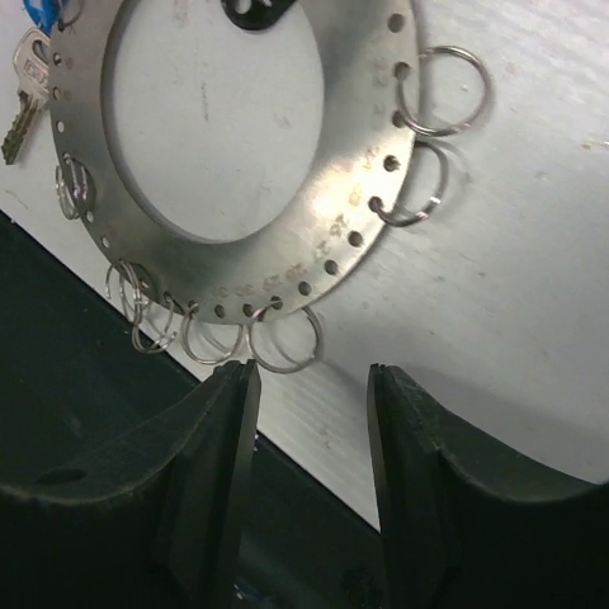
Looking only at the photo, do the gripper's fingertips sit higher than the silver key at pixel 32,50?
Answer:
no
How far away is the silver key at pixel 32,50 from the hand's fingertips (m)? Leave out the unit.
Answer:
0.162
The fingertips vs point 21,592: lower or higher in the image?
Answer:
higher
